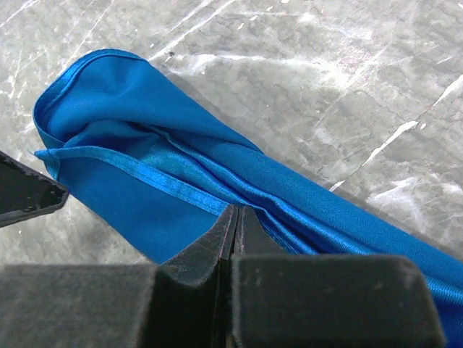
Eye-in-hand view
| fingertips to the cloth at (148,159) (inches) | 2.5 |
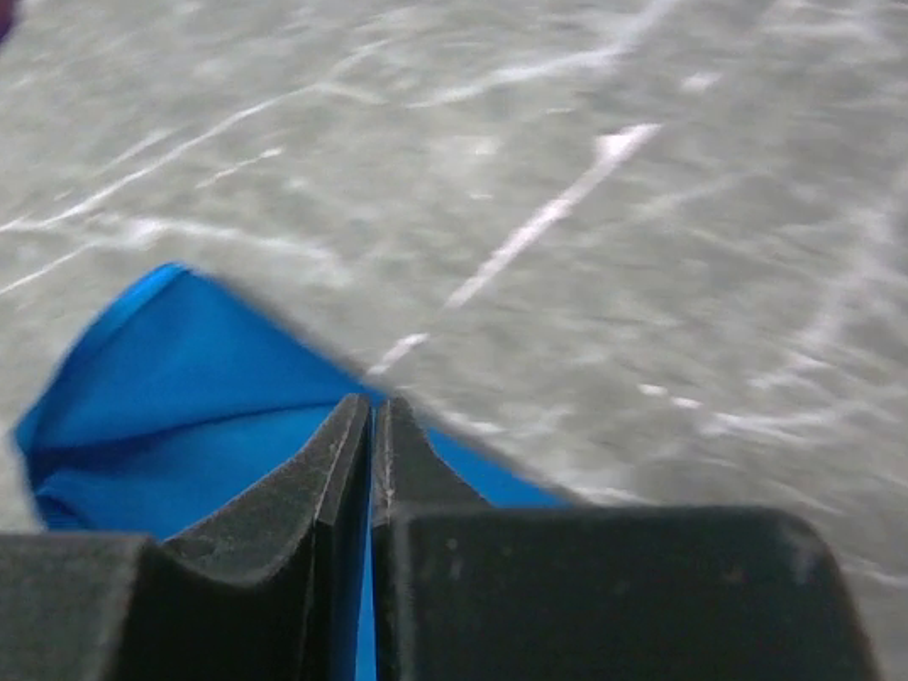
| fingertips to the blue napkin at (187,397) (inches) | 5.3 |
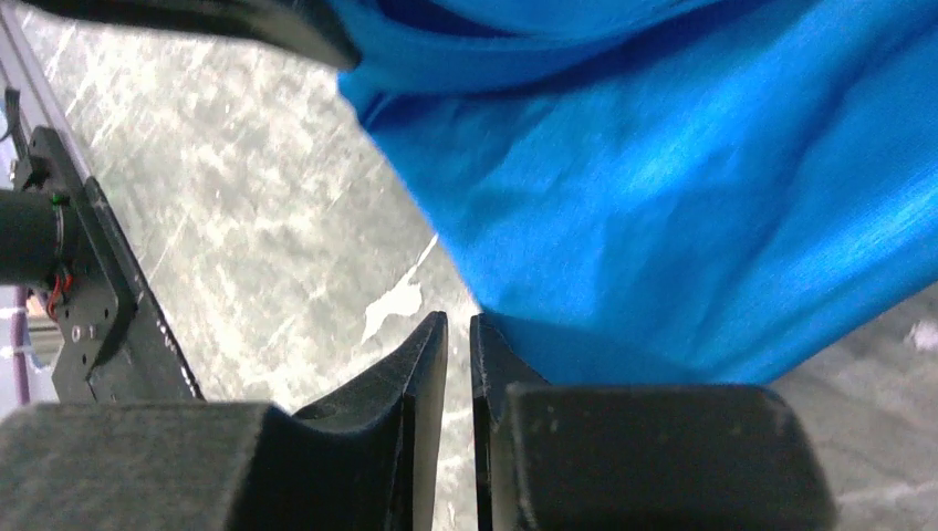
| fingertips to the cloth at (663,157) (inches) | 3.0 |
